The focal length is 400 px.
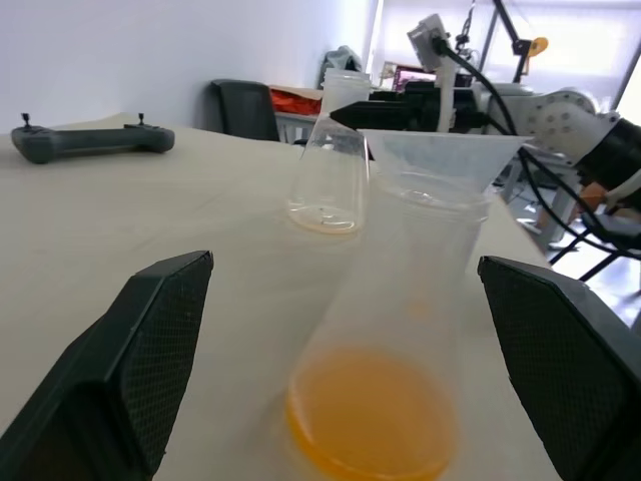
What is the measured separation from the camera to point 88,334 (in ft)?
0.202

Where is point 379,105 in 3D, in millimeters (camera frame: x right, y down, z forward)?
(52, -118, 347)

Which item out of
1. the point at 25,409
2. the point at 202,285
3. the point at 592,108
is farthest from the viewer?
the point at 592,108

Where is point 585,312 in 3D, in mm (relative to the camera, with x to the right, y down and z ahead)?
(45, 12, 66)

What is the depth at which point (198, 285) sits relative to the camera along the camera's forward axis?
0.091 meters

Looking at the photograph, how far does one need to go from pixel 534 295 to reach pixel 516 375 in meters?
0.018

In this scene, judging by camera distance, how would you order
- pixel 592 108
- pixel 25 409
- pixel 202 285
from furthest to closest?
pixel 592 108 → pixel 202 285 → pixel 25 409

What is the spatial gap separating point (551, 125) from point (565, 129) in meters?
0.012

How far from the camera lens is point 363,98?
0.368 m

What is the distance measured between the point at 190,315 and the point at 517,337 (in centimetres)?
6.9

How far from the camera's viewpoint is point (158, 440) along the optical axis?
6.8 cm

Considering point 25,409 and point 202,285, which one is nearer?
point 25,409

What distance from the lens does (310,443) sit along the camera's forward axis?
0.588 ft

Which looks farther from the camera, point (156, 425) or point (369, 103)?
point (369, 103)

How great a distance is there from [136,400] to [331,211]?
393 mm

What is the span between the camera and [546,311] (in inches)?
2.86

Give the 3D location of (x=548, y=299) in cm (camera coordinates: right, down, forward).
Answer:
(4.2, 1.1, 7.2)

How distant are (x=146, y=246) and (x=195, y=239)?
0.148 feet

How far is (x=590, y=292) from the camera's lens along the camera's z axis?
7.1cm

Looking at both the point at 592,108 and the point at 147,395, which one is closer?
the point at 147,395

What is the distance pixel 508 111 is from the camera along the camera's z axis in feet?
1.142

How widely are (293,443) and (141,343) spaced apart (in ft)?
0.481

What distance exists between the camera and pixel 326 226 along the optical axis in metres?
0.436
